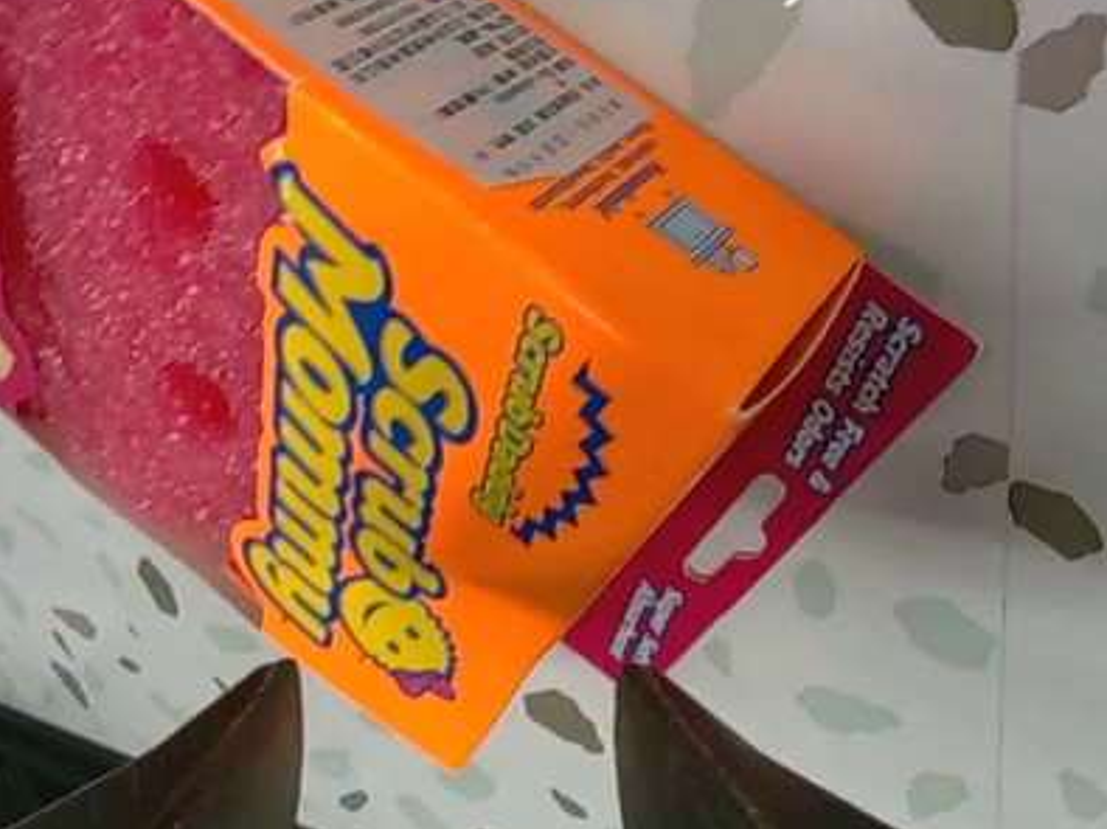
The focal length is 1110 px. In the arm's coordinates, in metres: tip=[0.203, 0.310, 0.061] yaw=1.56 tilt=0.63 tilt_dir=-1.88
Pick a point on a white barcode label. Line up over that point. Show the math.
White barcode label: at (383, 15)
Going straight down, the gripper lands at: (511, 633)
Gap right in the image ≈ -0.031 m
Gap up in the image ≈ 0.075 m
Image right, in the arm's axes = (cos(yaw), sin(yaw)) = (cos(1.56), sin(1.56)) = (0.011, 1.000)
Image up, in the arm's axes = (-sin(yaw), cos(yaw)) = (-1.000, 0.011)
Move = gap right × image right + gap up × image up = -0.031 × (0.011, 1.000) + 0.075 × (-1.000, 0.011) = (-0.075, -0.030) m
Goal = tip + move = (0.203, 0.310) + (-0.075, -0.030) = (0.128, 0.280) m
Length of the move = √((-0.075)² + (-0.030)²) = 0.081 m
Already lined up (within 0.02 m)? 0.081 ≥ 0.02, so no
